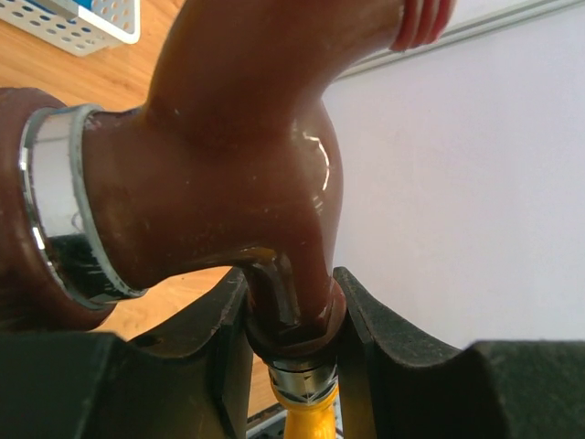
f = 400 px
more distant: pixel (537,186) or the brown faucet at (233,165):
pixel (537,186)
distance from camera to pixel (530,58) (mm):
770
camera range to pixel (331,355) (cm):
11.5
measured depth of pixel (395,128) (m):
0.892
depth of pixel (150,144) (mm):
73
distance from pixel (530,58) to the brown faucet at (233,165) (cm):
90.2
